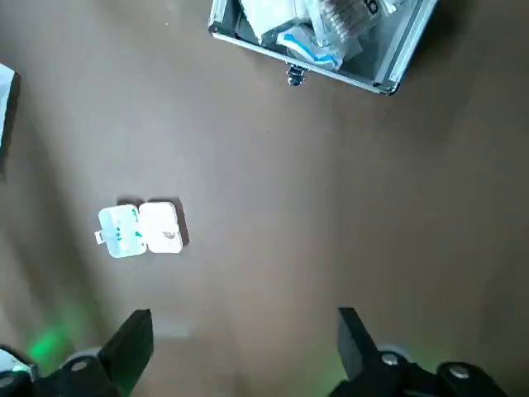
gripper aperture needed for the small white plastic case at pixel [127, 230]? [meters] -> 0.102
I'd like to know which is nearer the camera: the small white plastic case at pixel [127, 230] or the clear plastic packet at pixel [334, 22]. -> clear plastic packet
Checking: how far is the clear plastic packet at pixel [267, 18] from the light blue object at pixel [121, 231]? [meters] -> 0.487
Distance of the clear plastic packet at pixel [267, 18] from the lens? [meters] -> 0.424
